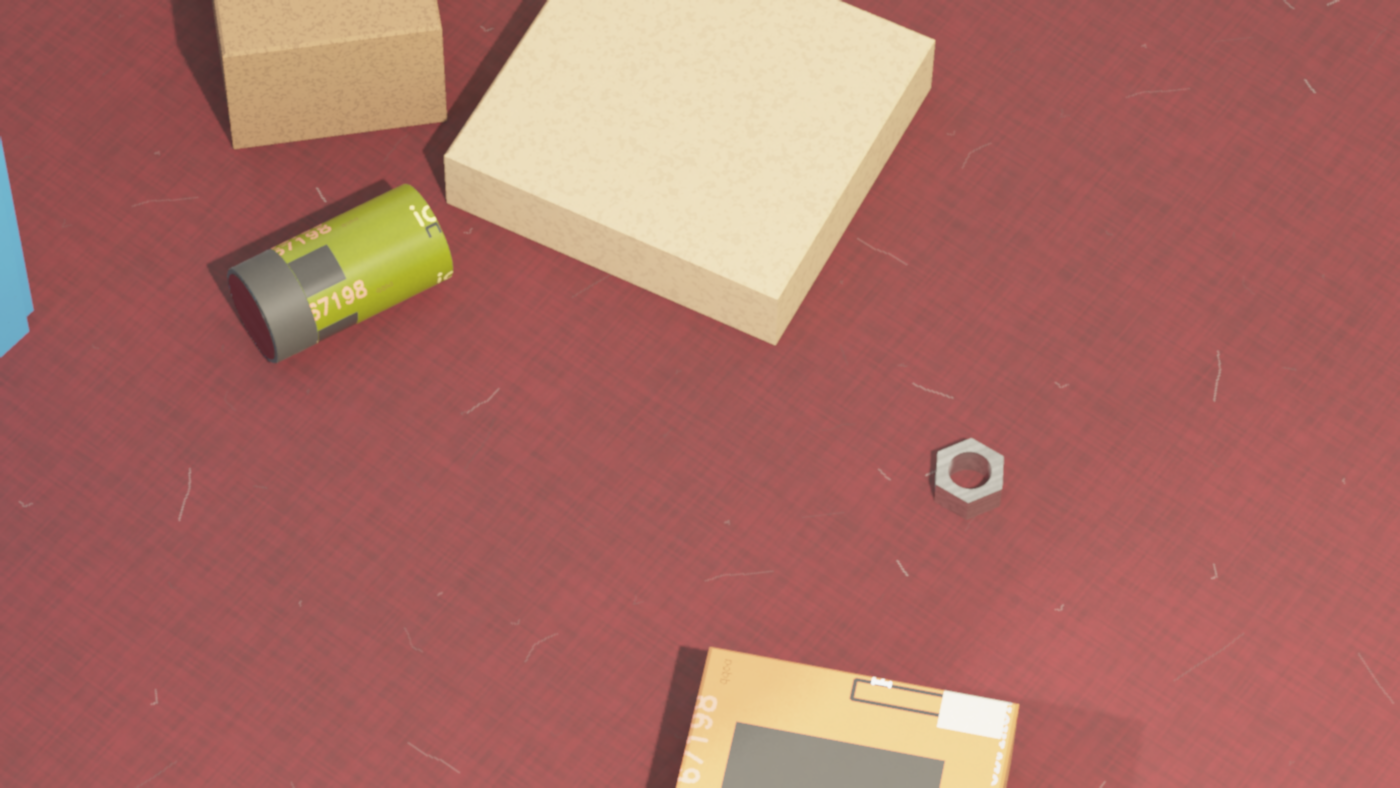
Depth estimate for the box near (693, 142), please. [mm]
The box near (693, 142) sits about 1193mm away.
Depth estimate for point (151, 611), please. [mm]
Maybe 1144mm.
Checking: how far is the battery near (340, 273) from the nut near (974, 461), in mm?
Around 162mm, point to point.
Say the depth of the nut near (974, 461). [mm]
Maybe 1164mm.
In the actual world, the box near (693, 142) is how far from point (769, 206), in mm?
27mm or so.
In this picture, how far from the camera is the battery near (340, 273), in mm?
Roughly 1168mm from the viewpoint.
